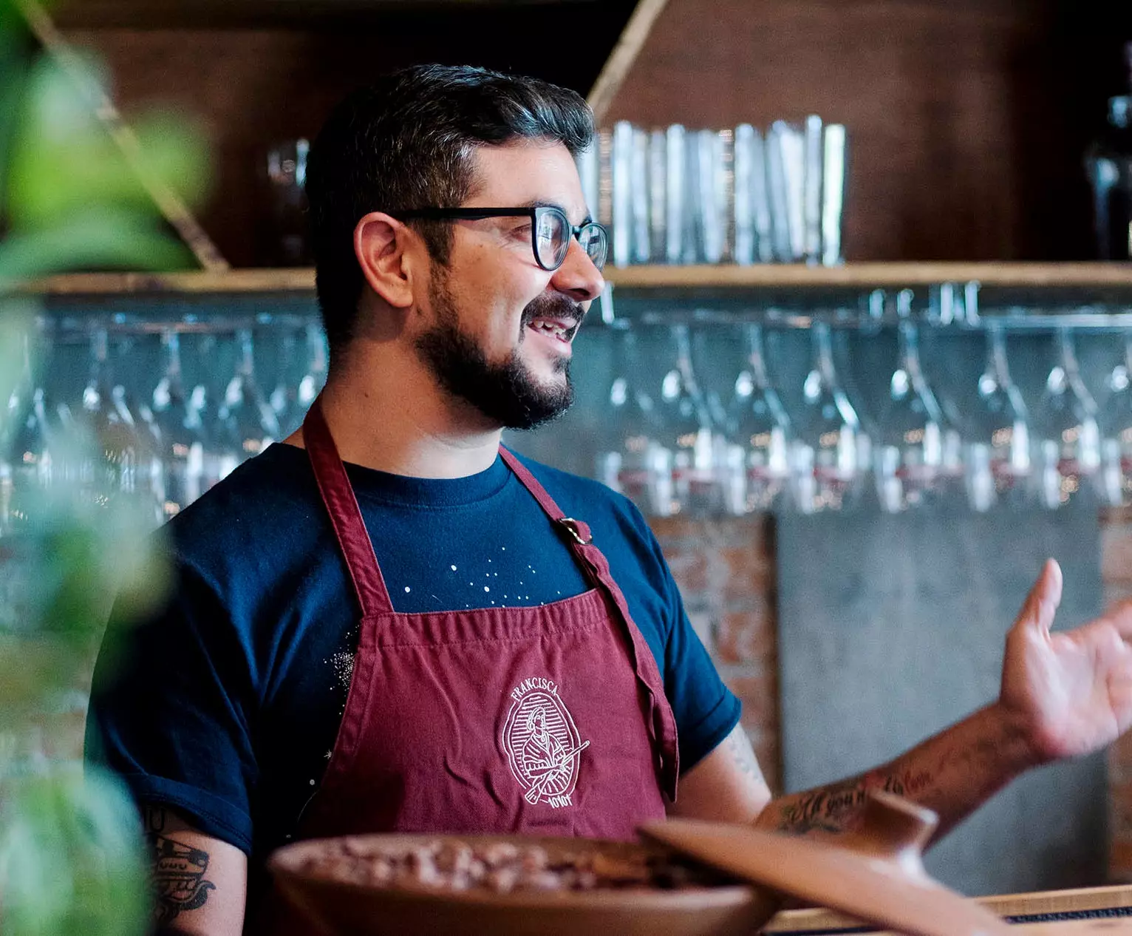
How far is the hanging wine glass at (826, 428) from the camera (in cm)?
241.6
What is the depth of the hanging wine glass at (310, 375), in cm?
234.0
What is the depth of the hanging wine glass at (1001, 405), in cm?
244.7
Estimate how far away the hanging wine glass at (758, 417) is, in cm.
239.8
